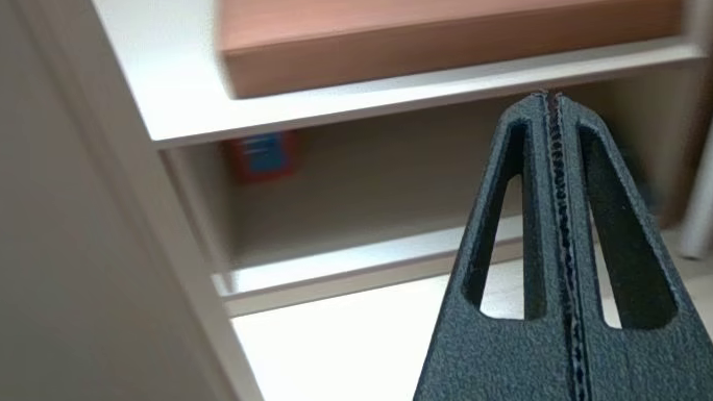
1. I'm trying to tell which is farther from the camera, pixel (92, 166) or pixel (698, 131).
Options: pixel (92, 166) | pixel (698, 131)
pixel (698, 131)
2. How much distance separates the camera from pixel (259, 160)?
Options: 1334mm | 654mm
1334mm
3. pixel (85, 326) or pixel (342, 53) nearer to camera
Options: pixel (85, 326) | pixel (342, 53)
pixel (85, 326)
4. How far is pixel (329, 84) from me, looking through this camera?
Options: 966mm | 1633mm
966mm
